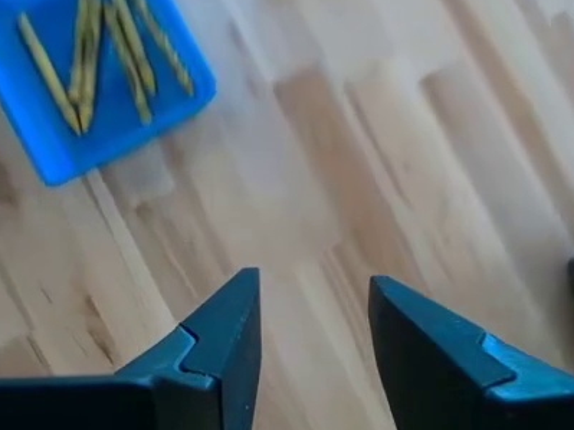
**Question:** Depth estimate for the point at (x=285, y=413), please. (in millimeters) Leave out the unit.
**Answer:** 320

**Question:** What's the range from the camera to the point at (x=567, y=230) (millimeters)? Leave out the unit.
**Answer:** 322

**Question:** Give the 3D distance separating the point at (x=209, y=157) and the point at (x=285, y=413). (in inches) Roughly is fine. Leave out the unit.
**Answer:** 7

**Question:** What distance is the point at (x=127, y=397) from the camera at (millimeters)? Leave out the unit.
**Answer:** 36

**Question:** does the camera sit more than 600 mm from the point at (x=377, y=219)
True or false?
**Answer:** false

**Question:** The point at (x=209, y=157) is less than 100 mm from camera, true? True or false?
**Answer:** false

